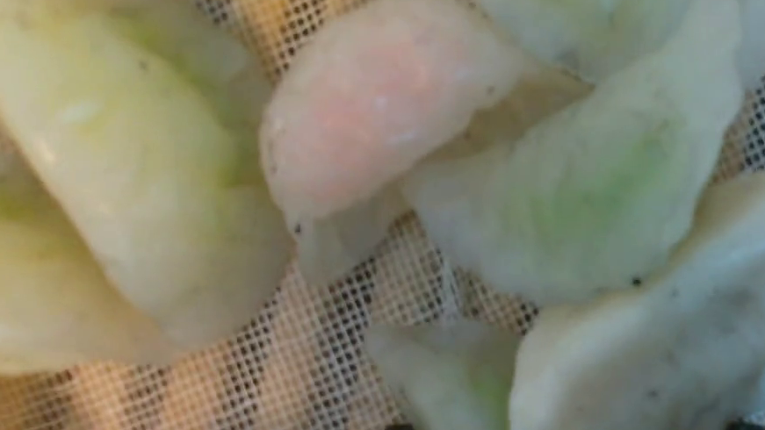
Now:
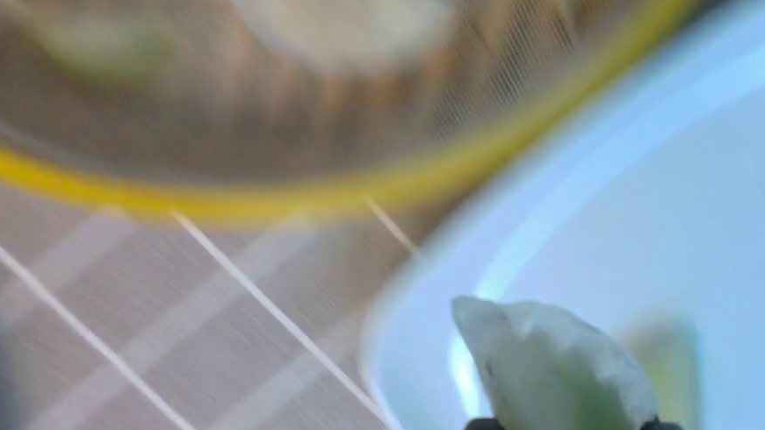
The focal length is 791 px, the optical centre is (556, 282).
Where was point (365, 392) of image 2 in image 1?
out of view
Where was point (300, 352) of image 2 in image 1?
out of view
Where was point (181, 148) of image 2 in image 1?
out of view
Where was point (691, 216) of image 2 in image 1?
out of view
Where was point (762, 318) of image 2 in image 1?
out of view
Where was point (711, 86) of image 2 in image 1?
out of view
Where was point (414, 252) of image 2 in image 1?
out of view
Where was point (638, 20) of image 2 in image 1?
out of view
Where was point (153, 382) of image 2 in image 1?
out of view
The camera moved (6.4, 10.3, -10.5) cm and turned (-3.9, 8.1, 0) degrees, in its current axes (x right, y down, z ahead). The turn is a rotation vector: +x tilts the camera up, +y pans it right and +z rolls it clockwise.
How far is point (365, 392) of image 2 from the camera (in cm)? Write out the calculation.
Same point in image 1: out of view, so can't triangulate
Depth ≈ 26.5 cm
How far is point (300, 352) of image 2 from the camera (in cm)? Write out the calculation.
Same point in image 1: out of view, so can't triangulate
Depth ≈ 26.1 cm
